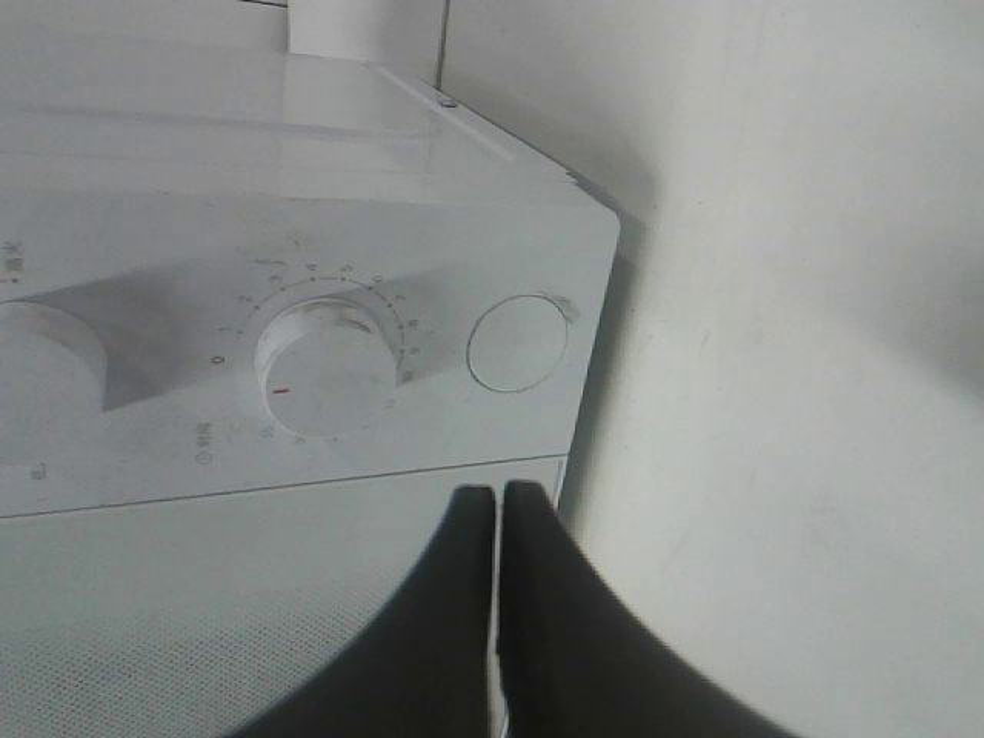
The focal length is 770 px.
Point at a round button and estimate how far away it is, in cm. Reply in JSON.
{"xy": [518, 343], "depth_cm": 24.8}
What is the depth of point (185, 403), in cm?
21.6
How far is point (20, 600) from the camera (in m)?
0.227
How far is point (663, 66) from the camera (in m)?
0.250
